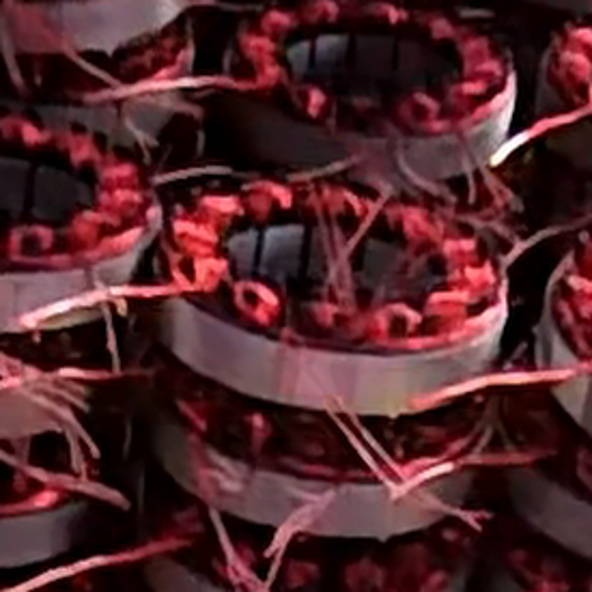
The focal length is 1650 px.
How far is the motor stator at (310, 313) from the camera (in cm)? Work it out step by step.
Opposite edges: (156, 264), (504, 328)
Real size ≈ 8.8 cm
Apparent size = √((504 − 156)² + (328 − 264)²) = 354 px
Distance = focal length × real size / apparent size = 1650 × 8.8 / 354 = 41.0 cm
